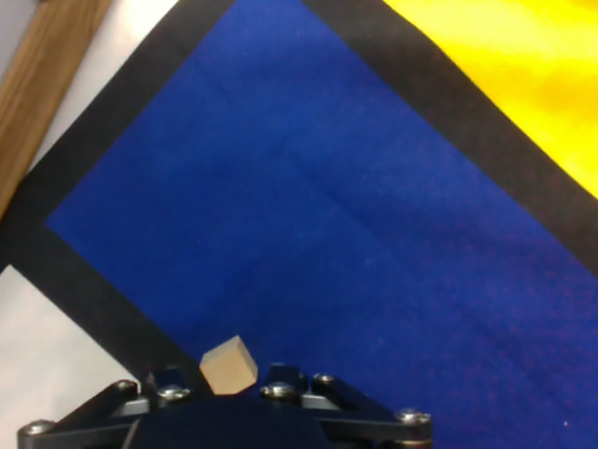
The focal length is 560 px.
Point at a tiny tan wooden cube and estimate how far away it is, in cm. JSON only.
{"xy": [227, 362], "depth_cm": 25.6}
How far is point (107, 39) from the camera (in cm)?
26.7
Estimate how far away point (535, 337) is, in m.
0.269
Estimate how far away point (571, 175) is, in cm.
26.4
